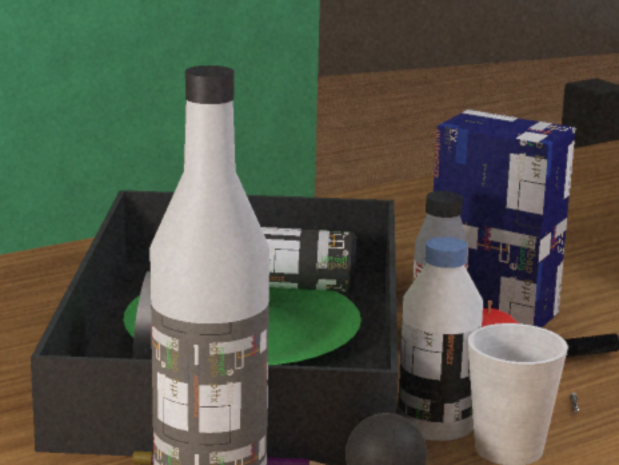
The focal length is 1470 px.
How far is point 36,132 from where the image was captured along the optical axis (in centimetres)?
229.9

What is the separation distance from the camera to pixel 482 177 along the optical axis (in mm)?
1258

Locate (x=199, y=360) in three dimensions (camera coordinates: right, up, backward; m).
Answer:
(-0.069, -0.080, -0.923)

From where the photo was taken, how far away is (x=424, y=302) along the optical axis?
1066 millimetres

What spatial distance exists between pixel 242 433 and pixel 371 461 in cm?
9.7

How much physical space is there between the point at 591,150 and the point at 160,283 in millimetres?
1011

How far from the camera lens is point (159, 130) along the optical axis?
7.936 ft

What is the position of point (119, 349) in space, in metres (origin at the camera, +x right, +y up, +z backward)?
(-0.159, -0.098, -1.227)

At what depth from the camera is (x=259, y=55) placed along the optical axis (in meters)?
2.48

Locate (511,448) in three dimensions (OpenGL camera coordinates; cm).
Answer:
(14.5, -15.5, -105.5)

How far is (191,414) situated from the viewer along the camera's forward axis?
0.94 metres

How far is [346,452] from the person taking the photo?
1.01m

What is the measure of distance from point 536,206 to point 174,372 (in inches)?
16.85

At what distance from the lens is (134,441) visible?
1.06 m

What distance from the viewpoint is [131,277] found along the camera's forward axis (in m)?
1.38

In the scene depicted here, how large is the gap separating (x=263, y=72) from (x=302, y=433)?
1.51m
